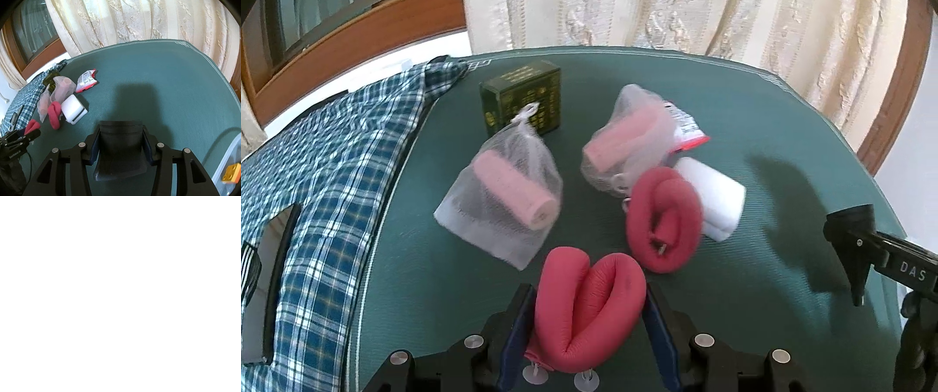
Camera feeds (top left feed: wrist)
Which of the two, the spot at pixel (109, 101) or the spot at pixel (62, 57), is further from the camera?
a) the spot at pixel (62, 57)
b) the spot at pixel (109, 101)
a
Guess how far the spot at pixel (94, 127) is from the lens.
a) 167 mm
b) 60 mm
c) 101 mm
a
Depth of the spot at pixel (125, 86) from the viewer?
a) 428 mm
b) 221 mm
b
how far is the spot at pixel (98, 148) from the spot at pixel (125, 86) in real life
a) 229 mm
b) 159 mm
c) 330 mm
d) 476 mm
b
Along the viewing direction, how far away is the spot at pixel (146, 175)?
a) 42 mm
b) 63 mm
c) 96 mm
c
